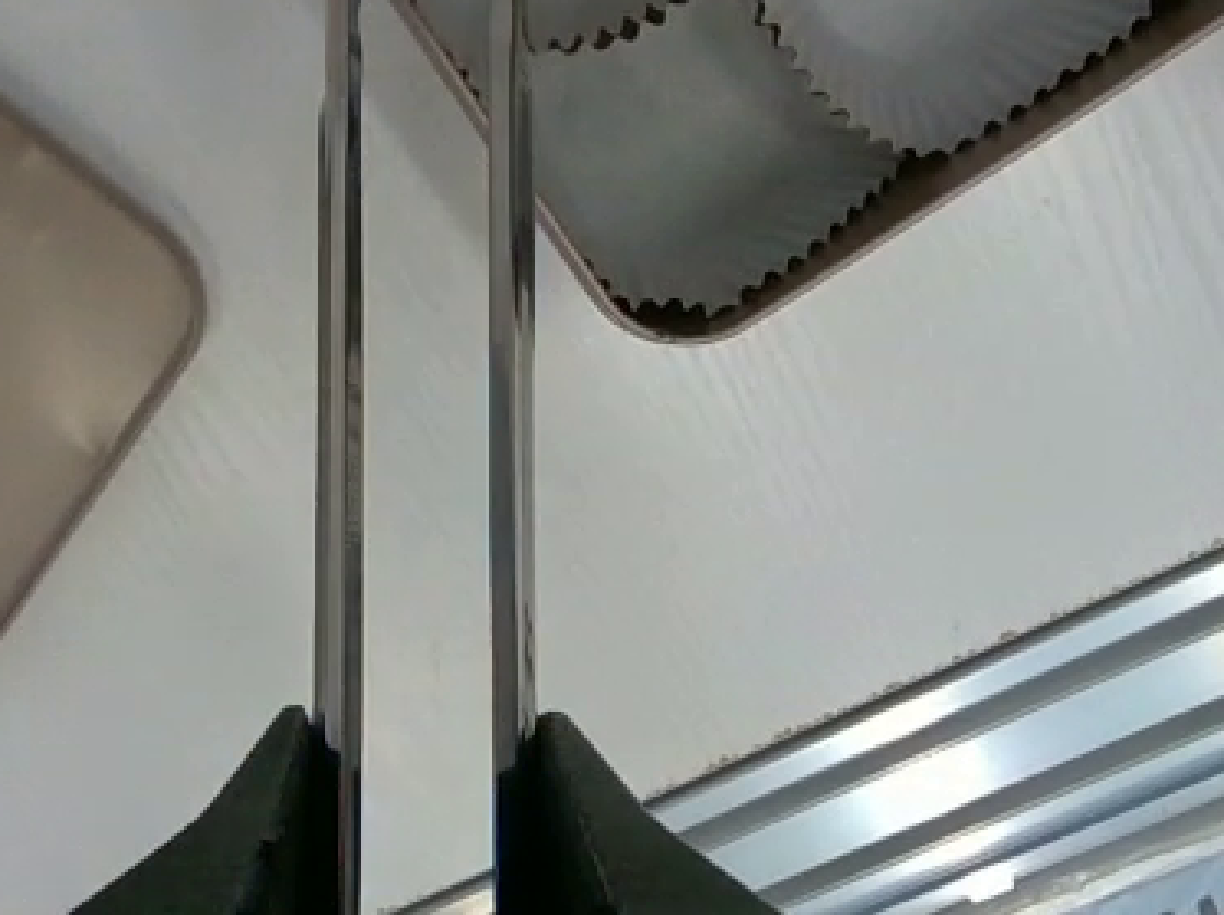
In this picture, how far from the camera is the white paper cup near [694, 162]? Reply in plain English. The z-distance from the camera to the white paper cup near [694, 162] is 10.7 inches.
need width of the white paper cup near [694, 162]
Reply in plain English. To fit around the white paper cup near [694, 162], the fingers should spread 2.1 inches.
